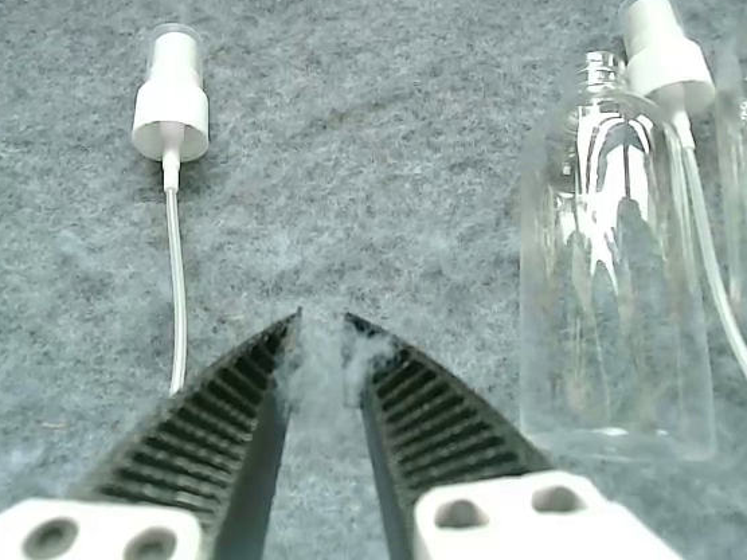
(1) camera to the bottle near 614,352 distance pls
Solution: Roughly 16.7 cm
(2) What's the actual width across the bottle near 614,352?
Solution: Roughly 4.9 cm
